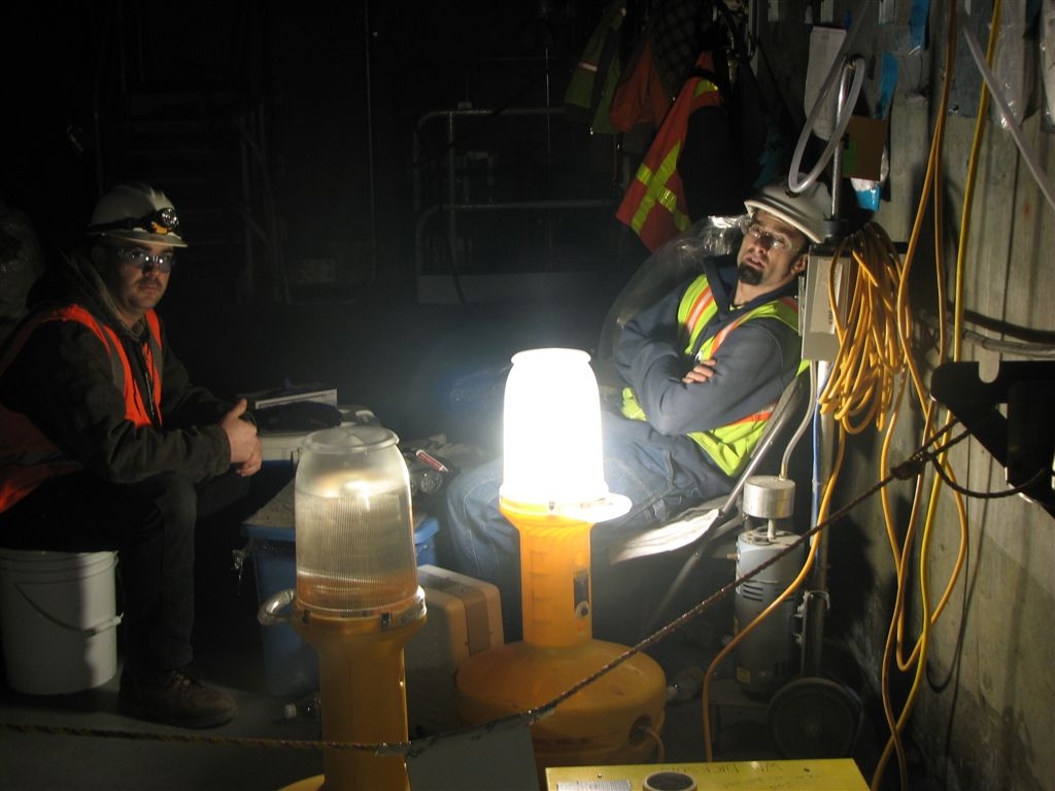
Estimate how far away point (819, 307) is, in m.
2.678
